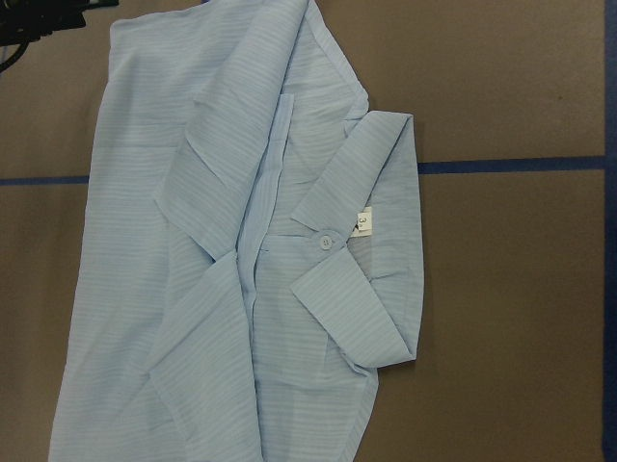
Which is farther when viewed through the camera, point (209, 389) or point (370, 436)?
point (209, 389)

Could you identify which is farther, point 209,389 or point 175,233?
point 175,233

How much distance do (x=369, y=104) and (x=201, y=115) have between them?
0.175 m

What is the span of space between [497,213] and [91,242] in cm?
42.7

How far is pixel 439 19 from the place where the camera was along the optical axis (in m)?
0.385

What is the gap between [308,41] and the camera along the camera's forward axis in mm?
441

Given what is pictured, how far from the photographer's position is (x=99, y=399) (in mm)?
460

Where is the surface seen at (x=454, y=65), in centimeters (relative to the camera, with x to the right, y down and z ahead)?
(12.1, -13.7, 37.1)

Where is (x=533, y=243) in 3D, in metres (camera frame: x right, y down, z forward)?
(0.162, 0.010, 0.323)

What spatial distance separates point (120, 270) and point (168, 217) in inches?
3.53

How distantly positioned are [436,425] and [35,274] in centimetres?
49.8

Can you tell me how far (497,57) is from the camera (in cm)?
35.8

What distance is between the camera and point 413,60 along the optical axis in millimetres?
388

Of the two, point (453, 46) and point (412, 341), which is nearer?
point (412, 341)

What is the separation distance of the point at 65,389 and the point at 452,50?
1.698 ft

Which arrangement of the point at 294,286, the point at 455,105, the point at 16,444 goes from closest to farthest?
the point at 455,105
the point at 294,286
the point at 16,444

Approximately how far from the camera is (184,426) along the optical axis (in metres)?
0.406

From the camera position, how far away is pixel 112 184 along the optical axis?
51.0 centimetres

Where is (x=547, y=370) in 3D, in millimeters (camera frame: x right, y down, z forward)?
(163, 97, 306)

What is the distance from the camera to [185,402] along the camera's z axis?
0.411 metres

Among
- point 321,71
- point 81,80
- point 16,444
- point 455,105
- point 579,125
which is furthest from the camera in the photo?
point 81,80

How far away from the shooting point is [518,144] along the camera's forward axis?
0.339 meters

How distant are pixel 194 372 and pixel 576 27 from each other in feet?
1.407
